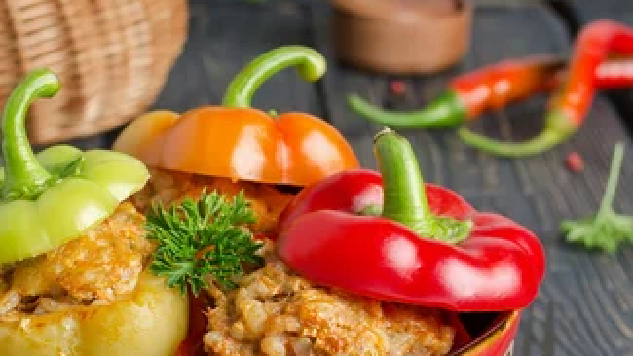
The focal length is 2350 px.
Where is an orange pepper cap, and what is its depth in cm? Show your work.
Position in the image: (244, 133)
Edge pixels: (115, 142), (335, 129)
Span in the image = sqrt((335 - 115)^2 + (142 - 129)^2) = 220 px
Real span: about 6.7 cm
Distance from the camera = focal length * real span / span in the image = 2350 * 6.7 / 220 = 71.6 cm
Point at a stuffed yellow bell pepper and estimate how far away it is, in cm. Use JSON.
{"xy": [57, 269], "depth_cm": 65.8}
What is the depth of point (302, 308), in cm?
64.4
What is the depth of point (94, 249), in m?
0.66
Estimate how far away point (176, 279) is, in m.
0.66
